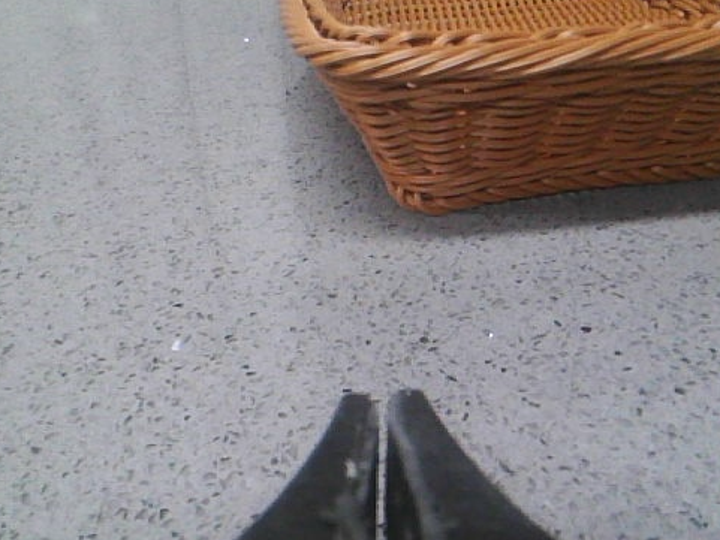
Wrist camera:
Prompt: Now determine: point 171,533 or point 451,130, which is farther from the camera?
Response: Point 451,130

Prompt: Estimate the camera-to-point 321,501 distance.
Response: Roughly 0.079 metres

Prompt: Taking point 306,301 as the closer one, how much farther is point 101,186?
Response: Roughly 0.066 metres

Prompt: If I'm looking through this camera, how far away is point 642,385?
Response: Roughly 0.186 metres

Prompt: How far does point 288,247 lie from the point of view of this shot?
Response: Roughly 0.246 metres

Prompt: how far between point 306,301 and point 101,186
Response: Roughly 0.114 metres

